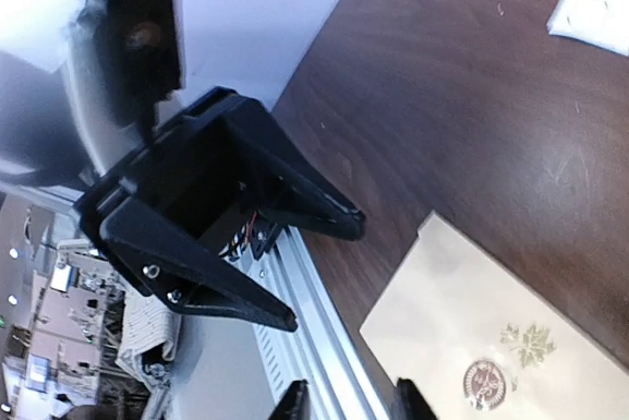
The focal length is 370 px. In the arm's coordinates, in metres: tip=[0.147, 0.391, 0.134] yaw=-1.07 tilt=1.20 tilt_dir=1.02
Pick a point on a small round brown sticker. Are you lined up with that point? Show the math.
Small round brown sticker: pixel (484, 381)
Spot straight below the gripper: (544, 377)
Gap right in the picture ≈ -0.038 m
Gap up in the picture ≈ 0.004 m
Picture right, in the arm's axes = (cos(yaw), sin(yaw)) = (cos(-1.07), sin(-1.07)) = (0.480, -0.877)
Picture up, in the arm's axes = (-sin(yaw), cos(yaw)) = (0.877, 0.480)
Move = gap right × picture right + gap up × picture up = -0.038 × (0.480, -0.877) + 0.004 × (0.877, 0.480) = (-0.015, 0.035) m
New position = tip + move = (0.147, 0.391) + (-0.015, 0.035) = (0.132, 0.426) m
Length of the move = √((-0.015)² + 0.035²) = 0.038 m
Lined up (within 0.02 m)? 0.038 ≥ 0.02, so no
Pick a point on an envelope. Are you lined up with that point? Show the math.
Envelope: pixel (516, 382)
Spot straight below the gripper: (544, 377)
Gap right in the picture ≈ -0.018 m
Gap up in the picture ≈ 0.001 m
Picture right, in the arm's axes = (cos(yaw), sin(yaw)) = (cos(-1.07), sin(-1.07)) = (0.480, -0.877)
Picture up, in the arm's axes = (-sin(yaw), cos(yaw)) = (0.877, 0.480)
Move = gap right × picture right + gap up × picture up = -0.018 × (0.480, -0.877) + 0.001 × (0.877, 0.480) = (-0.008, 0.016) m
New position = tip + move = (0.147, 0.391) + (-0.008, 0.016) = (0.139, 0.407) m
Length of the move = √((-0.008)² + 0.016²) = 0.018 m
Lined up (within 0.02 m)? 0.018 < 0.02, so yes
